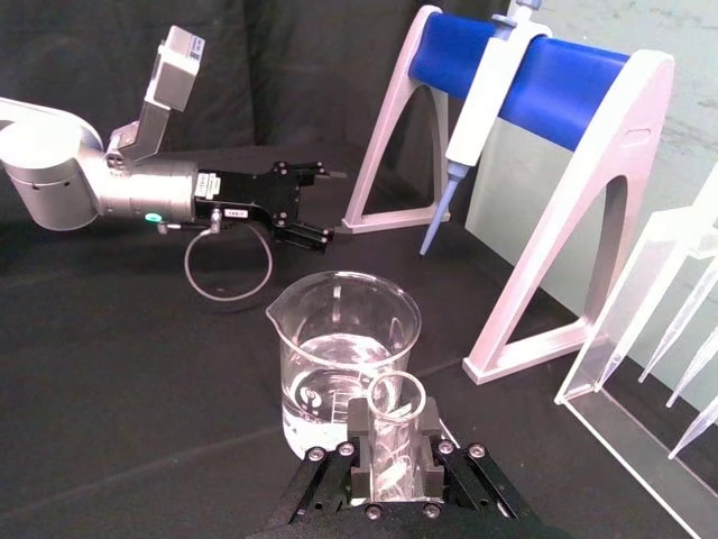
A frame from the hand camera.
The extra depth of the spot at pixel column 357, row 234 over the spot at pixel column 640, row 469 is 26.5 cm.
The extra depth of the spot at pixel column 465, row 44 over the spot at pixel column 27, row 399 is 8.1 cm.
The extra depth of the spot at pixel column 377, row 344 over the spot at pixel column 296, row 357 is 6.5 cm.
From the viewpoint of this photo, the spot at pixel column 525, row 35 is 34.7 cm away.
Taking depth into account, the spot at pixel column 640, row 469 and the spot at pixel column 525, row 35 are 35.2 cm apart.
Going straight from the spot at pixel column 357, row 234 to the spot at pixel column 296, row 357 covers 36.3 cm.
